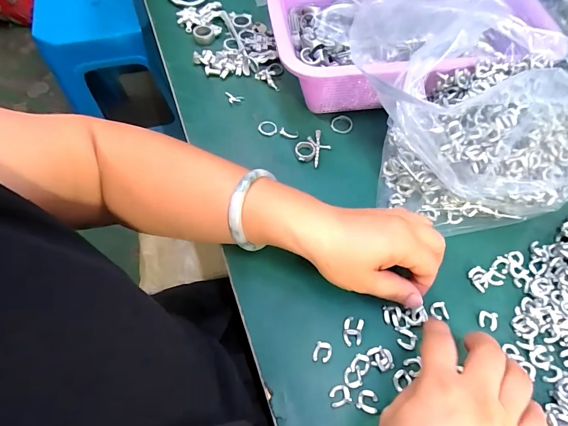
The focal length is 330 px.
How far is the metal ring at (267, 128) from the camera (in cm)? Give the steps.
Edges: (257, 129), (278, 129)
Real span ~ 2.3 cm
Apparent span = 278 - 257 = 21 px
Depth = focal length * real span / apparent span = 330 * 2.3 / 21 = 36.1 cm
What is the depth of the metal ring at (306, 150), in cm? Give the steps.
Edges: (305, 140), (305, 162)
Real span ~ 2.4 cm
Apparent span = 162 - 140 = 22 px
Depth = focal length * real span / apparent span = 330 * 2.4 / 22 = 36.0 cm
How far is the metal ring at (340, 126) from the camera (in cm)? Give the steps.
Edges: (330, 124), (353, 124)
Real span ~ 2.6 cm
Apparent span = 353 - 330 = 23 px
Depth = focal length * real span / apparent span = 330 * 2.6 / 23 = 37.3 cm
